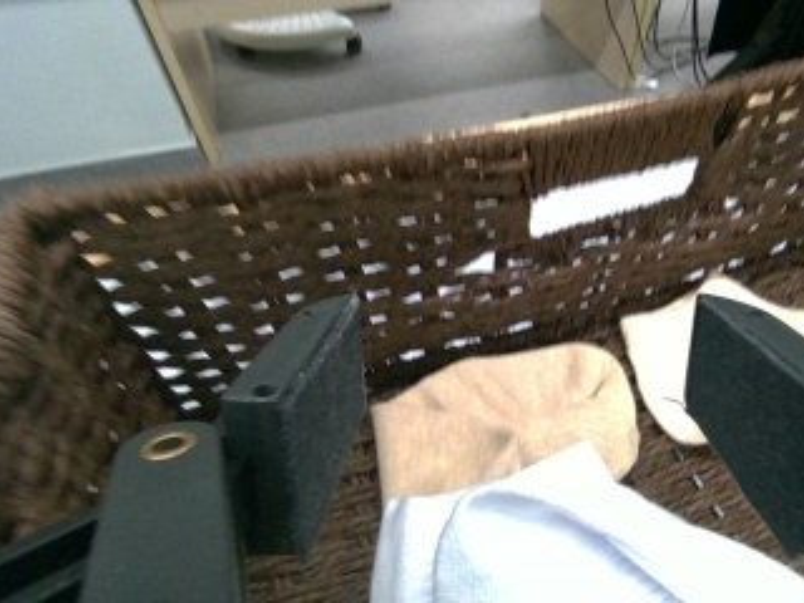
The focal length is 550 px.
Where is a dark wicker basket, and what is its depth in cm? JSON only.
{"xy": [149, 275], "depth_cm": 16.5}
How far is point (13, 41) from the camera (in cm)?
104.4
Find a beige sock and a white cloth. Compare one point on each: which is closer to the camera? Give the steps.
Beige sock: pixel (491, 415), depth ≈ 21.5 cm
White cloth: pixel (548, 533), depth ≈ 14.3 cm
Compare the depths: 14.3 < 21.5
Answer: white cloth
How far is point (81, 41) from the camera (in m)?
1.08
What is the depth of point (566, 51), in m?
1.77
